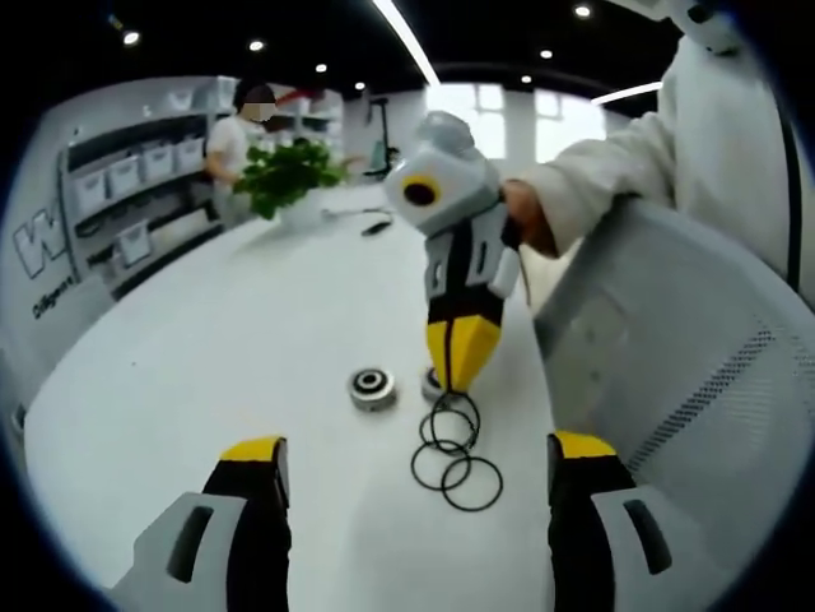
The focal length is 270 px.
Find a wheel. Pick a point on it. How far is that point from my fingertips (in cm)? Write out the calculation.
Where the fingertips would meet: pixel (421, 439), depth ≈ 11.6 cm
Wheel: pixel (373, 386), depth ≈ 22.2 cm
Ahead = object depth - fingertip depth = 22.2 - 11.6 = 10.6 cm
Right of the fingertips ≈ -3.8 cm
Down from the fingertips ≈ 0.4 cm
Straight-line distance = √(ahead² + right² + down²) = √(10.6² + (-3.8)² + 0.4²) = 11.3 cm
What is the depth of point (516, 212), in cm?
20.1
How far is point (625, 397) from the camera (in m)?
0.169
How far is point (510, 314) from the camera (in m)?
0.336
